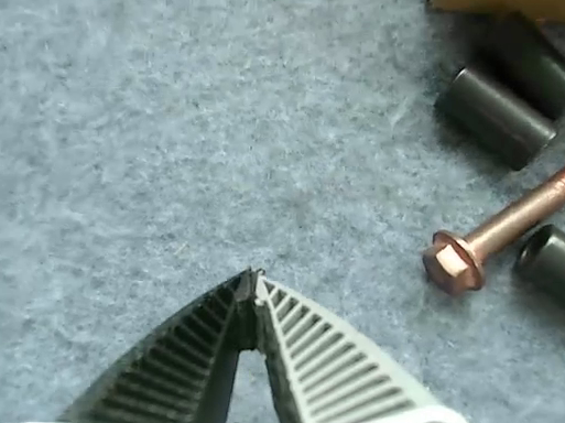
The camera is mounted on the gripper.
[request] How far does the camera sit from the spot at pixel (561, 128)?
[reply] 16.3 cm
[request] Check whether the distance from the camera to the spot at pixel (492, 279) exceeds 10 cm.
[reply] yes
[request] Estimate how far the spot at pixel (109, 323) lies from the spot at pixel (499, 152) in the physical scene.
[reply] 13.3 cm
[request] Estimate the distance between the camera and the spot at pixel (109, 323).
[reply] 15.7 cm
